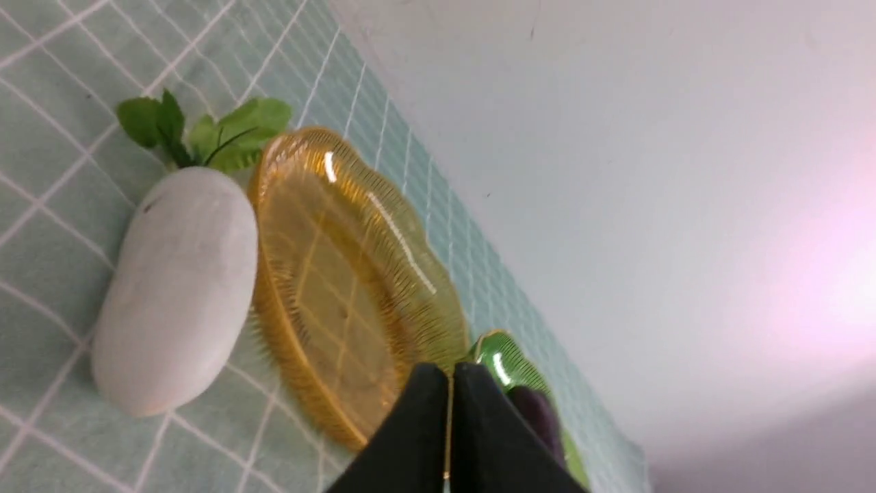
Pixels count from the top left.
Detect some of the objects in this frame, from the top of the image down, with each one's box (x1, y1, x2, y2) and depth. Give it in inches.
amber oval plate: [249, 127, 470, 450], 17.3 in
white radish: [92, 167, 257, 416], 9.1 in

